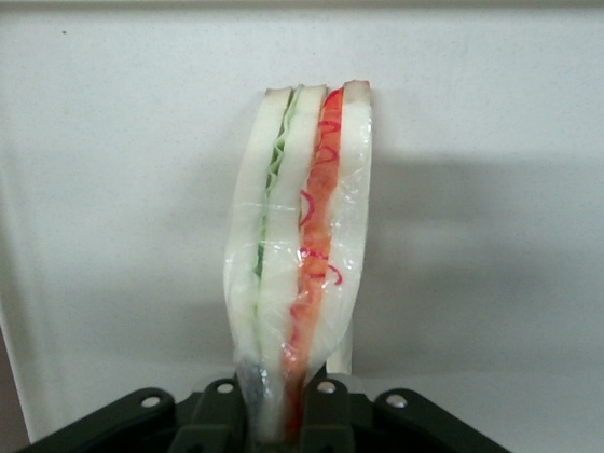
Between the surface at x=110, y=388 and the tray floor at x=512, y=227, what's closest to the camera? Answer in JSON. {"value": "tray floor at x=512, y=227"}
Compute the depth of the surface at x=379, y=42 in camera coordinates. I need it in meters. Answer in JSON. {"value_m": 0.182}
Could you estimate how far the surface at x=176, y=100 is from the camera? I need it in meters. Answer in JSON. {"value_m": 0.196}
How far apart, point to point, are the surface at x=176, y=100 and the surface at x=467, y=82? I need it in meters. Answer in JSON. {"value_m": 0.134}
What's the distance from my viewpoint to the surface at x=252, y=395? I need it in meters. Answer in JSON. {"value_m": 0.122}
